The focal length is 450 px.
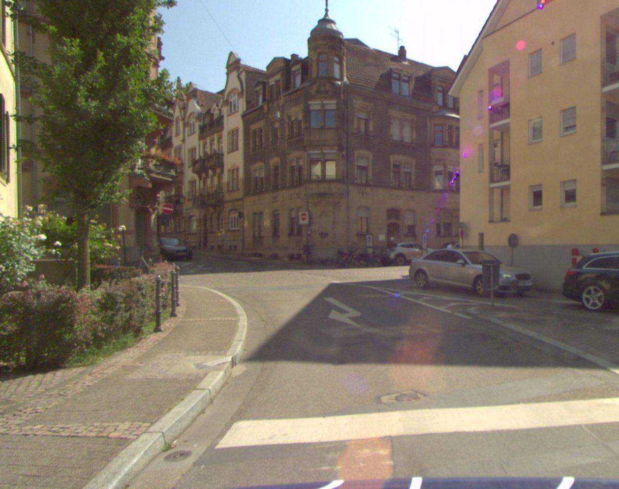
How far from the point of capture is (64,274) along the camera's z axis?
1304cm

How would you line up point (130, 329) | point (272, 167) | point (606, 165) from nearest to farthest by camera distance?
1. point (130, 329)
2. point (606, 165)
3. point (272, 167)

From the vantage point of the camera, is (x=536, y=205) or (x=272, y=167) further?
(x=272, y=167)

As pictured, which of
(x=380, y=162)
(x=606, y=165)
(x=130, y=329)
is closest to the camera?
(x=130, y=329)

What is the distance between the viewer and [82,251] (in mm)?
11054

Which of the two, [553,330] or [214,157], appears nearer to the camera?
[553,330]

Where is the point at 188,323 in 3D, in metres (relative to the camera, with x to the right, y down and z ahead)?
(-2.20, 1.56, 9.55)

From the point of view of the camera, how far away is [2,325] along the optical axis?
561cm

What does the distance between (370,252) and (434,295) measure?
14.5m

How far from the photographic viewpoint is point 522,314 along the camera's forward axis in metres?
9.50

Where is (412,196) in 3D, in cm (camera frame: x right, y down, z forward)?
(789, -358, 3267)

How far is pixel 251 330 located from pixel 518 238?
13.0 meters

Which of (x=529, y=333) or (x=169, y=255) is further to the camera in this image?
(x=169, y=255)

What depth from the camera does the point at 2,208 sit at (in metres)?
13.8

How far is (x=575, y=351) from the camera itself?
19.5ft

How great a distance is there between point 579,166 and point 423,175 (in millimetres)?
18454

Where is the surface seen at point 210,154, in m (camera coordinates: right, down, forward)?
(-8.59, -8.46, 46.29)

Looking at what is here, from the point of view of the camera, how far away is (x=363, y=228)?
3496 cm

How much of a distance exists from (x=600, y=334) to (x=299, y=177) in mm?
27348

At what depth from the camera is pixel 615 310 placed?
867 cm

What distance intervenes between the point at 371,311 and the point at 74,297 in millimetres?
6364

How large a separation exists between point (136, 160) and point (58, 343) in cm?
600

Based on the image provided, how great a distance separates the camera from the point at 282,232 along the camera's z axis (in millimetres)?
34584
